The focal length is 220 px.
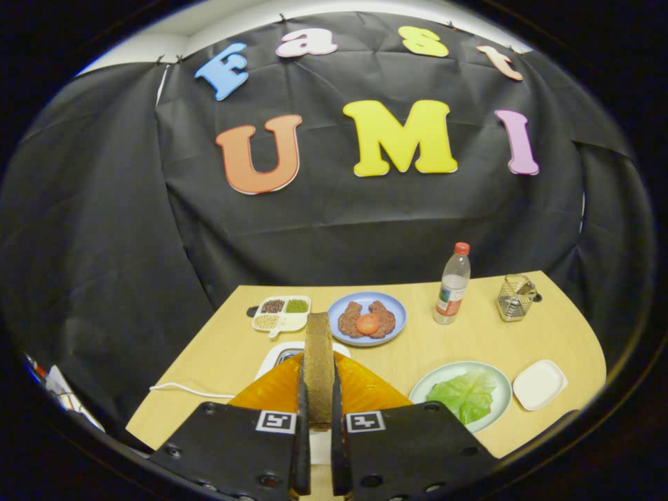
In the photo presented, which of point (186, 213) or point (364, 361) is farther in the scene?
point (186, 213)

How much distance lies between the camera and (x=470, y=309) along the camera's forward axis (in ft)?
1.735

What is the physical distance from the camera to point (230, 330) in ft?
1.784

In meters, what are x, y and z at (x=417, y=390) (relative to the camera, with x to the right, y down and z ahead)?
(0.155, 0.289, 0.306)

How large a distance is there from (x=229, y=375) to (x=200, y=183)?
28.37 inches

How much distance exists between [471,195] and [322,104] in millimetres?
622

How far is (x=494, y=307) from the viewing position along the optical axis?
512mm

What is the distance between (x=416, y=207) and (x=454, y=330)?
46.3cm

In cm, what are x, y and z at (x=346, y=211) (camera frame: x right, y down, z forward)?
(4.3, -14.7, 73.5)

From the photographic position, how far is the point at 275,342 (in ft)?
1.639

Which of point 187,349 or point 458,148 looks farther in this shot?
point 458,148

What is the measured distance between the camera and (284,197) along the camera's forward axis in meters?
0.726

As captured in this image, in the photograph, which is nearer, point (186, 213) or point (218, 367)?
point (218, 367)

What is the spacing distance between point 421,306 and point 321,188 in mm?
520

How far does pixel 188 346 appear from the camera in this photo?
0.461m

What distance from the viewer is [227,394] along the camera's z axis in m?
0.323

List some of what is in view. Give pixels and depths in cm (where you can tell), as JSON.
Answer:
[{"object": "pale green plate", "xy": [431, 381], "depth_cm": 31.9}, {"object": "glass jar", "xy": [515, 298]}, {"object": "white toaster", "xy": [280, 356]}, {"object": "water bottle", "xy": [452, 285]}, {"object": "white cable", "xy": [181, 390]}, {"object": "small white tray", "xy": [539, 384]}]

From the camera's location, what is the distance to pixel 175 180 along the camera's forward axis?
2.117ft
